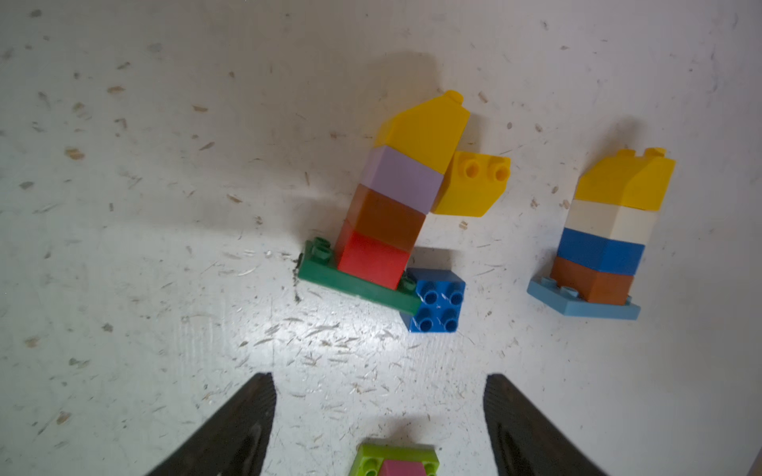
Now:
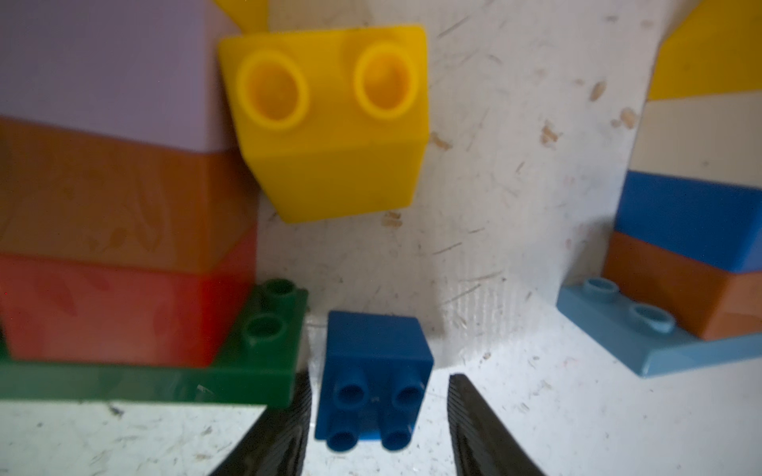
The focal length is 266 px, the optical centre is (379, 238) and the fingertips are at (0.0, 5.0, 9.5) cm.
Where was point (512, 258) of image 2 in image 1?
[510, 258]
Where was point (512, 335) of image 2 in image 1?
[503, 303]
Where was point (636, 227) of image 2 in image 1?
[565, 253]
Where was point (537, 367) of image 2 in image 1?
[512, 327]
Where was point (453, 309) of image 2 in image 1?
[479, 280]
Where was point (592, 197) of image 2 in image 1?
[549, 237]
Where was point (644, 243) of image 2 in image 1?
[568, 261]
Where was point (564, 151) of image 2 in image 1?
[539, 212]
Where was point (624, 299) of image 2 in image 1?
[559, 285]
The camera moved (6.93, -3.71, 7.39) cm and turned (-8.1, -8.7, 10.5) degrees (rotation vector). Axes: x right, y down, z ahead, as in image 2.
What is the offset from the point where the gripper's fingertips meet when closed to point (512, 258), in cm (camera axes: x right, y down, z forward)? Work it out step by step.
In image 1: (510, 258)
Lens distortion: small
With the camera's turn undone = (510, 258) rotated by (8.1, 8.7, -10.5) degrees = (564, 190)
Parallax in y = 190 - 258 = -68 px
Pixels from centre = 190 - 238 = -48 px
Depth = (focal length × move down - pixels from centre × move ahead) / parallax = (266 × (-3.71) - (-48) × 7.39) / (-68) = (-986.86 - (-354.72)) / (-68) = -632.14 / (-68) = 9.3 cm
Right of the camera = (x - centre x) × depth / focal length = (512 - 379) × 9.3 / 266 = 4.7 cm
Down from the camera = (y - centre y) × depth / focal length = (258 - 238) × 9.3 / 266 = 0.7 cm
From the fingertips = (right, down, depth) - fingertips = (4.7, 0.7, 9.3) - (0.0, 5.0, 9.5) = (4.7, -4.3, -0.2) cm
Between the fingers? no
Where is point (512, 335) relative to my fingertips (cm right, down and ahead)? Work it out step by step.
In image 1: (503, 303)
Lens distortion: small
With the camera's turn undone = (503, 303) rotated by (8.1, 8.7, -10.5) degrees = (560, 239)
Parallax in y = 239 - 335 = -96 px
Pixels from centre = 239 - 238 = 1 px
Depth = (focal length × move down - pixels from centre × move ahead) / parallax = (266 × (-3.71) - 1 × 7.39) / (-96) = (-986.86 - 7.39) / (-96) = -994.25 / (-96) = 10.4 cm
Right of the camera ≈ 5.2 cm
Down from the camera ≈ 3.5 cm
From the fingertips = (right, down, depth) - fingertips = (5.2, 3.5, 10.4) - (0.0, 5.0, 9.5) = (5.2, -1.5, 0.9) cm
Between the fingers? no
